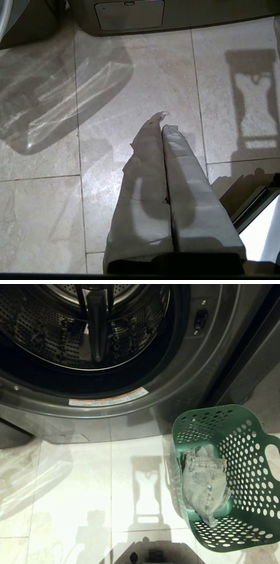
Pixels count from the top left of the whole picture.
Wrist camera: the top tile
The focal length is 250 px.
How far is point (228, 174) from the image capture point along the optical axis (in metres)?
0.674

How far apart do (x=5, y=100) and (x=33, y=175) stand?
22.9 centimetres

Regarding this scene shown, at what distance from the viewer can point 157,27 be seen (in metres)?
0.690

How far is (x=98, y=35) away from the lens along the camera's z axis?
0.718 meters

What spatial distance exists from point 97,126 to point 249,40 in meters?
0.497

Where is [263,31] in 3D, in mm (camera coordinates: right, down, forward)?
(355, -313, 726)

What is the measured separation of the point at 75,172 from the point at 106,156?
9.4cm

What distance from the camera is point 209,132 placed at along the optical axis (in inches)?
27.15

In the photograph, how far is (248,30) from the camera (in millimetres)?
727

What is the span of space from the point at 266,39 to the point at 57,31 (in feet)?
1.972

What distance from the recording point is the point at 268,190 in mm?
441

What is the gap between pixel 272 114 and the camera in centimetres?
69.5

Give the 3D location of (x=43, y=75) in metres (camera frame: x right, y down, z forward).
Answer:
(-0.274, -0.183, 0.712)

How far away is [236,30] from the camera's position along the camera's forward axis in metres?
0.727

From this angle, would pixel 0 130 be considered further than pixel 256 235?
Yes

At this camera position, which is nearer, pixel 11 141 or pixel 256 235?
pixel 256 235

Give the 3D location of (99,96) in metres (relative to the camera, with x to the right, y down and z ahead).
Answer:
(-0.114, -0.122, 0.704)

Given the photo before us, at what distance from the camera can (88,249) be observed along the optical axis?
650mm

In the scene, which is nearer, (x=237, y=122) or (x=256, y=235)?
(x=256, y=235)

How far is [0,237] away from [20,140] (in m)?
0.264

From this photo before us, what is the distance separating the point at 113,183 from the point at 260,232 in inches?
14.87
